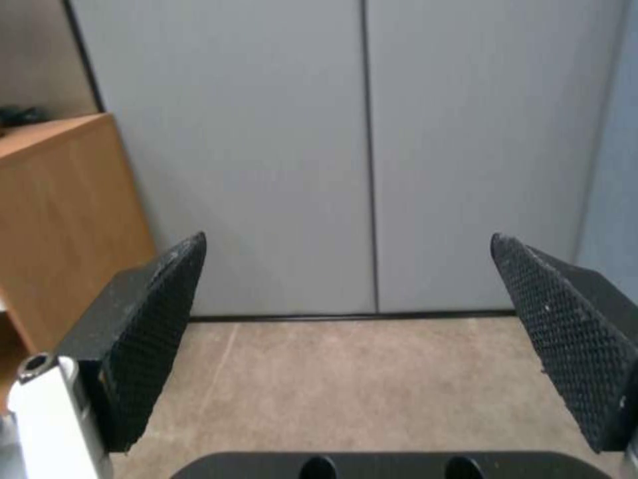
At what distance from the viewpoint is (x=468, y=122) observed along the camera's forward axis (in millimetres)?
559

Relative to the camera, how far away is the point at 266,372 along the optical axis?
2.395 ft

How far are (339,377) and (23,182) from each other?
0.61 meters

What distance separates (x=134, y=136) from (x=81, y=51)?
0.15 m

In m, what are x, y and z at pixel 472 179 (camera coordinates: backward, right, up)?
(-0.601, 0.288, 0.082)

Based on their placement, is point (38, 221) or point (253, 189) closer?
point (38, 221)

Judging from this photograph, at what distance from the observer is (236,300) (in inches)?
33.38

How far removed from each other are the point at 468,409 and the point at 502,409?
5.8 centimetres

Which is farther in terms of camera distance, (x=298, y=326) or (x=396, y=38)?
(x=298, y=326)

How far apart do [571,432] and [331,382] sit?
416 millimetres

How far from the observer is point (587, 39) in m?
0.48

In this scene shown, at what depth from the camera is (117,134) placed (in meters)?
0.70

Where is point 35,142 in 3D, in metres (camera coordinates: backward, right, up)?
(-0.543, -0.480, 0.123)

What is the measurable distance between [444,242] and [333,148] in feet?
0.89

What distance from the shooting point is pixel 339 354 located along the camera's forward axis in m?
0.73

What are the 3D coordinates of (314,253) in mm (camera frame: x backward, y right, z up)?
(-741, -11, -26)

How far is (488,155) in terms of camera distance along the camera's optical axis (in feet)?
1.89

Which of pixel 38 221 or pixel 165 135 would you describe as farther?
pixel 165 135

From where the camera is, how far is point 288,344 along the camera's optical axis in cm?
78.1

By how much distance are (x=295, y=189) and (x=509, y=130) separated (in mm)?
404

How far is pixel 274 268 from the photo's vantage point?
0.78m
